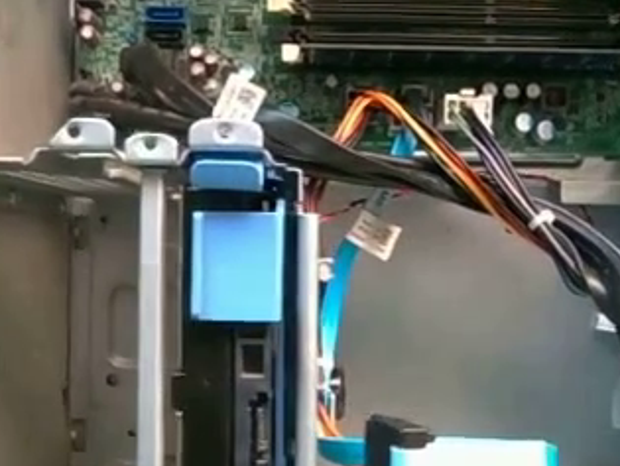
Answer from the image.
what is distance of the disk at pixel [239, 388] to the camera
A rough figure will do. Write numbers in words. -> Nineteen centimetres
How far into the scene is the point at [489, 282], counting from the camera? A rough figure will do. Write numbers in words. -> Thirty-four centimetres
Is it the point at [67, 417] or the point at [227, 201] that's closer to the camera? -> The point at [227, 201]
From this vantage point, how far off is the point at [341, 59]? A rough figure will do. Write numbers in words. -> Thirty-one centimetres
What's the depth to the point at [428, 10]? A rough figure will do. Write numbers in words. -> Thirty-two centimetres
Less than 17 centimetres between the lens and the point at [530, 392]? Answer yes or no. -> No
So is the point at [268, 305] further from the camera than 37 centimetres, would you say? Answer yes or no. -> No
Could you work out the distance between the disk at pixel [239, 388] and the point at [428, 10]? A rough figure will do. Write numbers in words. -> Nineteen centimetres
